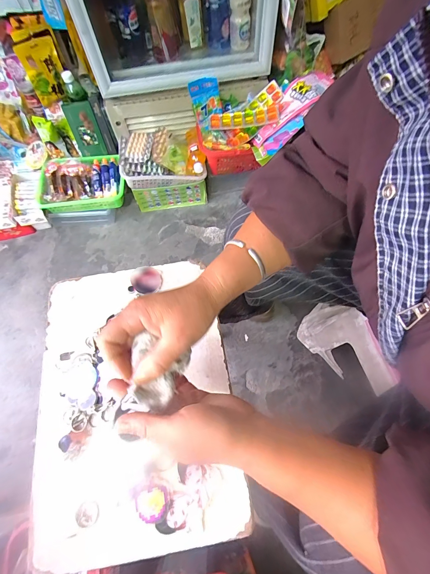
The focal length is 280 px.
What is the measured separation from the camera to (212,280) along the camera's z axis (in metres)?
0.282

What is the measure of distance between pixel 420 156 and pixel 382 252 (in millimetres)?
75

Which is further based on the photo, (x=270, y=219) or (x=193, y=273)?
(x=193, y=273)

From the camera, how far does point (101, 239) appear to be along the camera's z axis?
3.118ft

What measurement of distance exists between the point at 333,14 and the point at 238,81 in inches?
12.93

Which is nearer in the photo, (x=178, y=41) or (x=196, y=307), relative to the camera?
(x=196, y=307)

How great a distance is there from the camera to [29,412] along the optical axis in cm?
71.5

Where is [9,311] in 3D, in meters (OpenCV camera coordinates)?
(-0.617, 0.073, 0.839)

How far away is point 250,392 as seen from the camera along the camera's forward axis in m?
0.730

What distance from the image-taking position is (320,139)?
27.2 cm

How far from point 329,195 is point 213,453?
0.265m

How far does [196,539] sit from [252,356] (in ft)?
1.672

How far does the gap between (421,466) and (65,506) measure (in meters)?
0.345

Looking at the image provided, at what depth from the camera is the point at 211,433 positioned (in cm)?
21.9

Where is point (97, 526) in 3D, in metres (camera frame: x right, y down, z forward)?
(-0.123, 0.251, 0.292)

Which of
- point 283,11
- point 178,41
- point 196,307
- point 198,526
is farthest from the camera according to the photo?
point 178,41

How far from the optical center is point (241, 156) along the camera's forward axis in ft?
2.819

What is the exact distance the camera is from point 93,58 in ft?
2.485

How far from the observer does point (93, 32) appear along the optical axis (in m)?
0.696

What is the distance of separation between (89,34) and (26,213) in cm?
50.8

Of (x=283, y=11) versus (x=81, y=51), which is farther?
(x=81, y=51)

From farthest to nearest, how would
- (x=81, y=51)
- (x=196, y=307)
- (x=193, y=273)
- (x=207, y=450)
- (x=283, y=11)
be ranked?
(x=81, y=51) > (x=283, y=11) > (x=193, y=273) > (x=196, y=307) > (x=207, y=450)

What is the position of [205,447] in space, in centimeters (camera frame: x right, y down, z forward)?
(-0.7, 12.5, 21.7)
